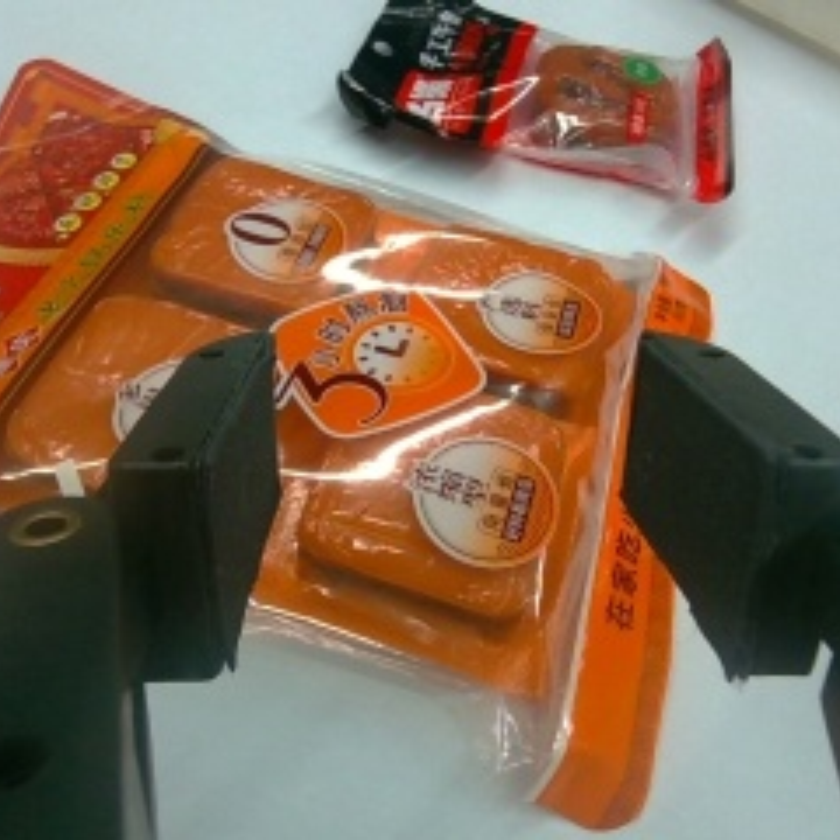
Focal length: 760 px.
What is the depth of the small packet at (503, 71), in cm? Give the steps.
Actual size ≈ 15.2 cm
Opposite edges: (364, 39), (728, 125)
Size in pixels = √((728 - 364)² + (125 - 39)²) = 374 px
Distance = focal length · actual size / size in pixels = 760 · 15.2 / 374 = 30.9 cm
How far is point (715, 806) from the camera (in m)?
0.17
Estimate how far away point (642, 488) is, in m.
0.11
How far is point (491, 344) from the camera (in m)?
0.21
